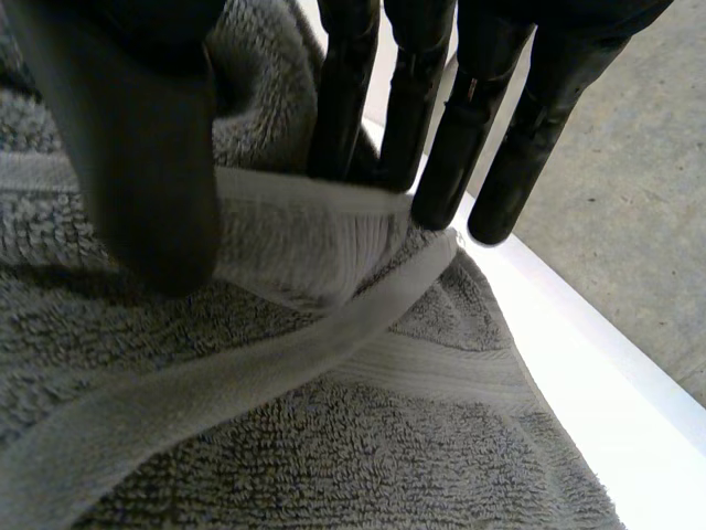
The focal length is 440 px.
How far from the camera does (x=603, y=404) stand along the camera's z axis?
0.292 m

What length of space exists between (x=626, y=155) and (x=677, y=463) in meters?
0.391

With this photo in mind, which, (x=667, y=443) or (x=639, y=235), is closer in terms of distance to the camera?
(x=667, y=443)

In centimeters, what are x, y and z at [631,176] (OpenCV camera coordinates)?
(34.9, -10.5, 53.2)

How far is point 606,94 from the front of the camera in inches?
22.35

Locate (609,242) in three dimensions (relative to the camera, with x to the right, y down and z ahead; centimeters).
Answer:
(32.5, -2.4, 53.9)

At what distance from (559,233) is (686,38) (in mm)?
264

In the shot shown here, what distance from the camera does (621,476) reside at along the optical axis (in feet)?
0.738

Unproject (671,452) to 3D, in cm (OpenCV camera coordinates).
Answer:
(22.0, 13.0, 29.4)

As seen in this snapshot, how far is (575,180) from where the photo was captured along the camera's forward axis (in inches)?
22.92

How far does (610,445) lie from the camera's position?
246 mm

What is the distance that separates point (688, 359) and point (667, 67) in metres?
0.344

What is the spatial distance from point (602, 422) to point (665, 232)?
339mm

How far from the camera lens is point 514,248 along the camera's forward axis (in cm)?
54.9

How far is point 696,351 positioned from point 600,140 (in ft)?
0.912

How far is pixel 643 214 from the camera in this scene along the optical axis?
1.693ft

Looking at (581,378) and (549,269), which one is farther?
(549,269)

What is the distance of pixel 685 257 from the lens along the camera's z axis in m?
0.480

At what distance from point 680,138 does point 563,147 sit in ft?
0.438

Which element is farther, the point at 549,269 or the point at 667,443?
the point at 549,269

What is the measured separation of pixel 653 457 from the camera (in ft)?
0.877
